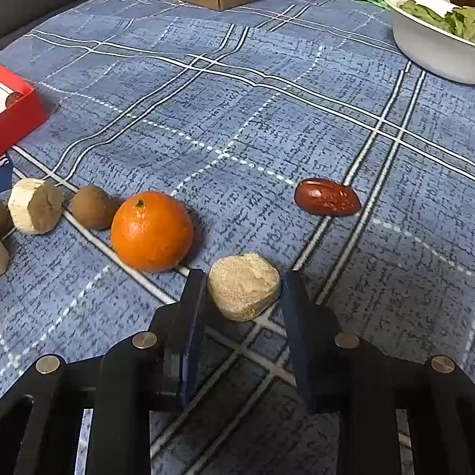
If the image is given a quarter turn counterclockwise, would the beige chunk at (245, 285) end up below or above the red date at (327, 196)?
Below

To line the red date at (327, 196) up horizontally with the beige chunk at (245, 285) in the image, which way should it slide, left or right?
Left

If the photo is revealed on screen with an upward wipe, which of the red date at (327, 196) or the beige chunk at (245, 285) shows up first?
The beige chunk

